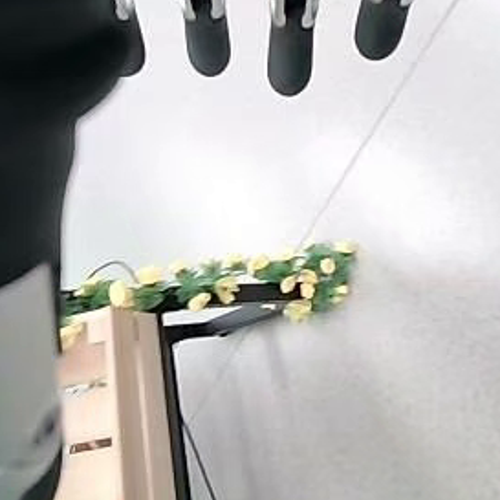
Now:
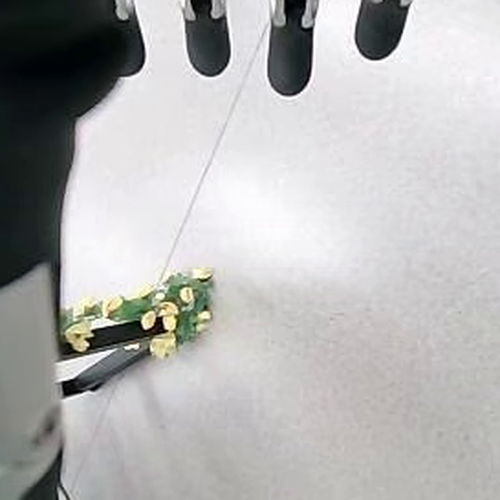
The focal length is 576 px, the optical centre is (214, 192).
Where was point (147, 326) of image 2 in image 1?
[286, 290]
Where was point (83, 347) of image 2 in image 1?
[228, 299]
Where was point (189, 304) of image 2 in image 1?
[328, 276]
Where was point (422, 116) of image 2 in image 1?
out of view
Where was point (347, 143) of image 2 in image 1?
out of view
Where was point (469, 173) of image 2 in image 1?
out of view
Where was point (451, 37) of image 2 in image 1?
out of view
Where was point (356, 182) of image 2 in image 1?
out of view
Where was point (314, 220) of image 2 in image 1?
[482, 213]
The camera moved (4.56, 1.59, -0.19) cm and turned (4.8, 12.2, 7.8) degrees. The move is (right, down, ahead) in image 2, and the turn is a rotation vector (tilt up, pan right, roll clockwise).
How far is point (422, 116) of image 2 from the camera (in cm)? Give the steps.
Same point in image 1: out of view, so can't triangulate
Estimated depth ≈ 70.0 cm
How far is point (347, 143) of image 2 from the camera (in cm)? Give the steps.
Same point in image 1: out of view, so can't triangulate
Estimated depth ≈ 76.2 cm
